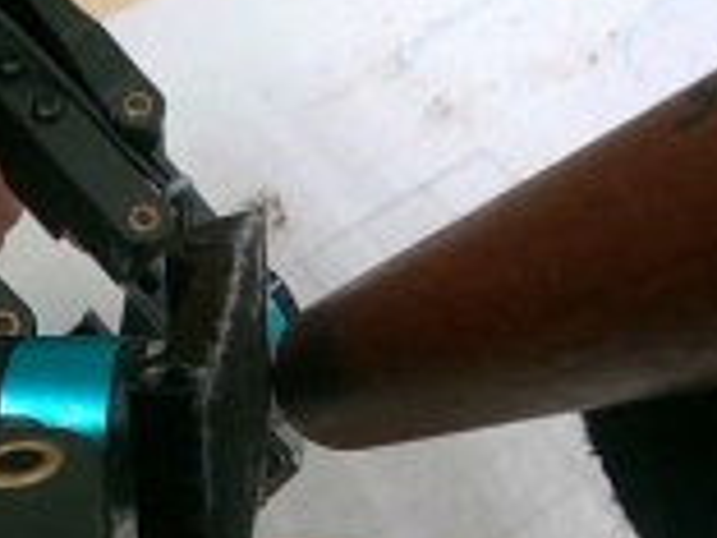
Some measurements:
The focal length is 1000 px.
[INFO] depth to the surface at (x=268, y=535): 0.259 m.
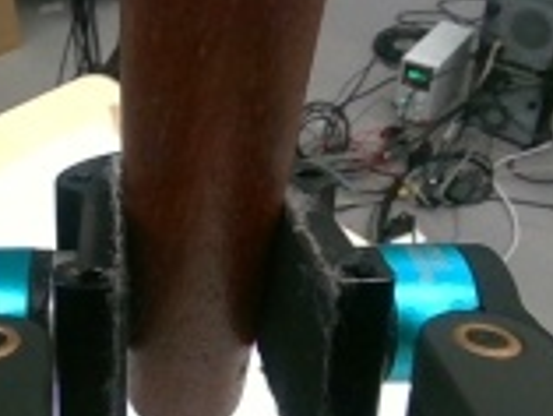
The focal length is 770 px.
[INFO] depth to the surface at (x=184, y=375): 0.103 m.
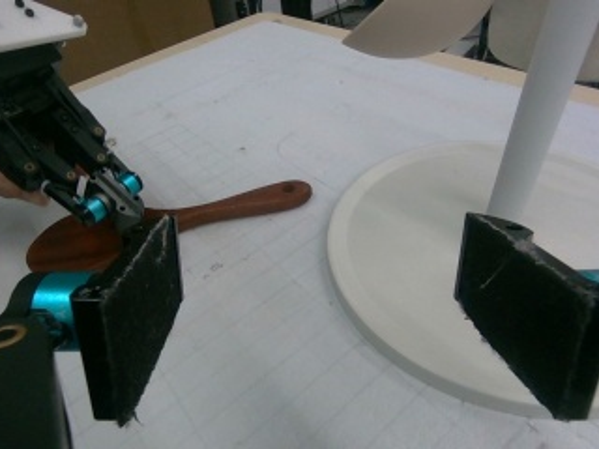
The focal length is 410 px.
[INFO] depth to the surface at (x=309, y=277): 0.261 m.
